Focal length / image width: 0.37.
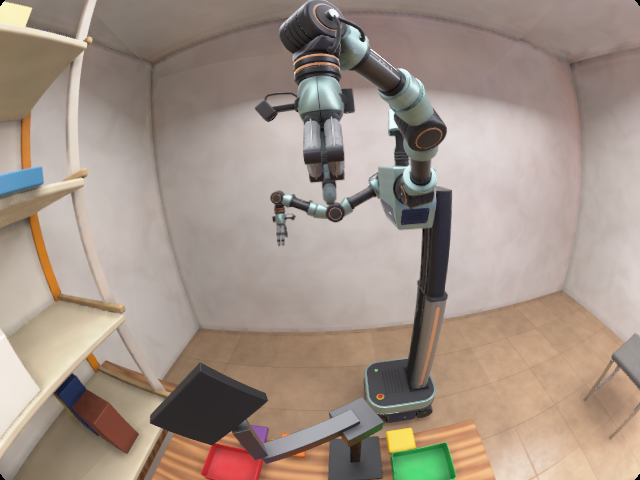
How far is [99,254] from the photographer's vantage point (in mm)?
1212

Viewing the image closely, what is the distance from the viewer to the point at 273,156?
181.8 cm

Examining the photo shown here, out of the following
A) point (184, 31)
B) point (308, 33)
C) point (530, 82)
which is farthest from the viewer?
point (530, 82)

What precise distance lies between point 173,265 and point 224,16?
7.808 ft

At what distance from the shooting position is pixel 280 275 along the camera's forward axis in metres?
2.143

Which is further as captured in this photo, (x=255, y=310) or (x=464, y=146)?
(x=255, y=310)

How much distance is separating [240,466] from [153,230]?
6.785 feet

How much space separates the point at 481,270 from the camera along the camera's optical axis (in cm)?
201.6

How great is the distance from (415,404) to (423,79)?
2.375 meters

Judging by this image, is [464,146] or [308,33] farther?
[464,146]

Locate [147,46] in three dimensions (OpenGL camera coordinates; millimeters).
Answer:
(-1531, 1717, -1214)

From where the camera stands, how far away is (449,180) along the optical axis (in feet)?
5.846

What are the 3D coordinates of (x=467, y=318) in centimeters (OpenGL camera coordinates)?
(157.7, -83.9, -212.3)

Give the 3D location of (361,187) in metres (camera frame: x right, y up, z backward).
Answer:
(0.331, 0.419, -1.857)

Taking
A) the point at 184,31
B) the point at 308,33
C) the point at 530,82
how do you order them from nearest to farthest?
1. the point at 308,33
2. the point at 184,31
3. the point at 530,82

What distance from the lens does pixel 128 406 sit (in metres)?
0.655

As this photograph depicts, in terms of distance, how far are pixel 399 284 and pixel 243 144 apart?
184.6 centimetres

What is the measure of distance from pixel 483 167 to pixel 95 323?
106.37 inches

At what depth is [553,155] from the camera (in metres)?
1.564

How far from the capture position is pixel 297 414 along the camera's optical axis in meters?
1.392

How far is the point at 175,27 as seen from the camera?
1126mm

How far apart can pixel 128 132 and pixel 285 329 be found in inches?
96.04

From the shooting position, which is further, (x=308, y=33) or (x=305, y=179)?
(x=305, y=179)
